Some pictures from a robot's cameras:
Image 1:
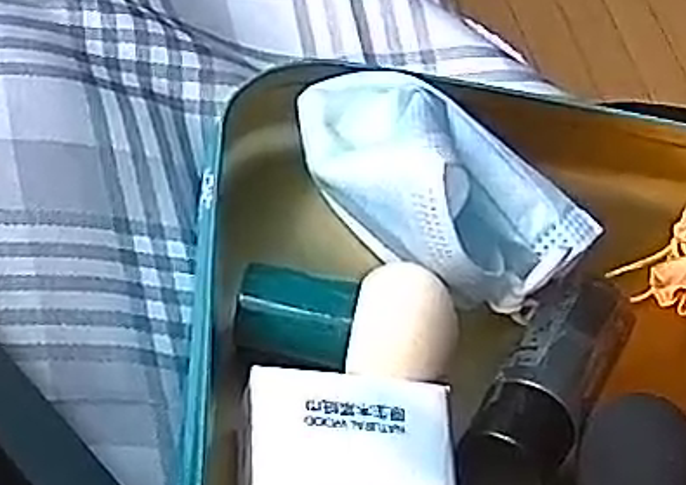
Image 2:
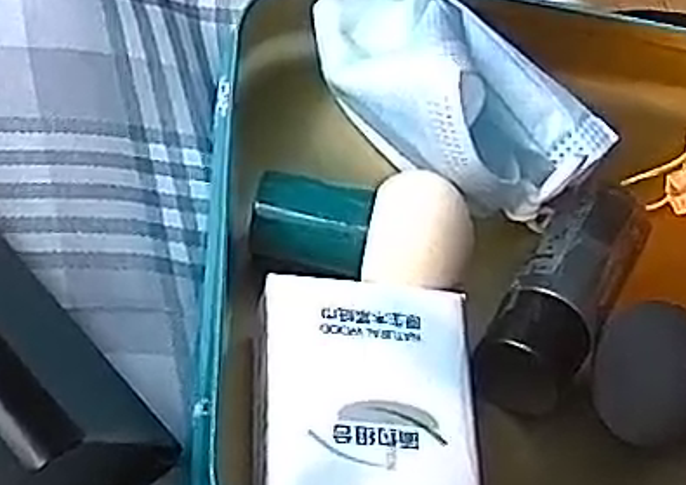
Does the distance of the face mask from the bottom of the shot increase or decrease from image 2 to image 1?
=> decrease
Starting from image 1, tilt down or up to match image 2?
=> down
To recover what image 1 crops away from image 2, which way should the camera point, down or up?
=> down
